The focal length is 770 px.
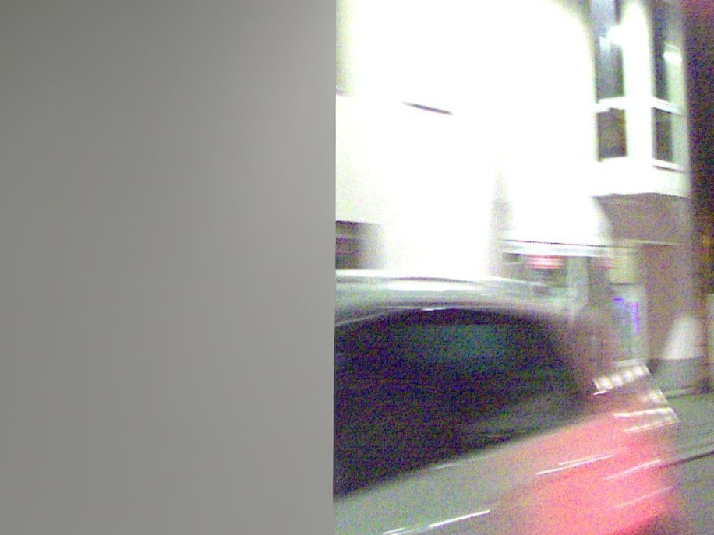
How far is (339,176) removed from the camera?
823 cm

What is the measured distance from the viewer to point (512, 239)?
10.2 m

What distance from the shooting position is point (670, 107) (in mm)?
11855

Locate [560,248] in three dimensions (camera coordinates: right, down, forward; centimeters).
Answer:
(274, -24, 1087)

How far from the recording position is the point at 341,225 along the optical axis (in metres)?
8.39

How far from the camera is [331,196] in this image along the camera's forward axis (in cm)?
814

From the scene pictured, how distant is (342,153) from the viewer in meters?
8.30

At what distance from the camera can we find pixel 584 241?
444 inches

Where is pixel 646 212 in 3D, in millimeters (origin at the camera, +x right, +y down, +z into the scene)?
(4431, -803, 12452)

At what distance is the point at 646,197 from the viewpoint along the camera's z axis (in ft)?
40.9

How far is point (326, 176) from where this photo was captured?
812cm
